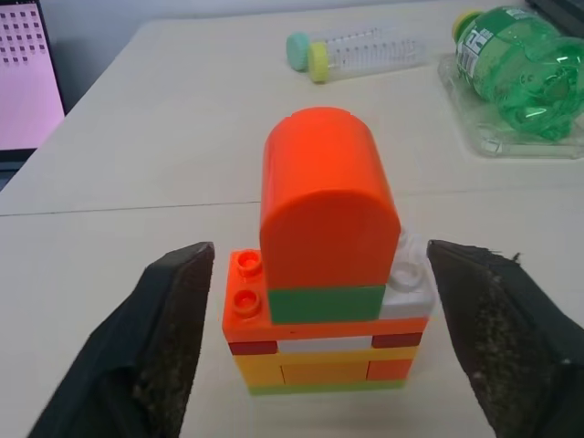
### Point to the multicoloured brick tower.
(323, 275)

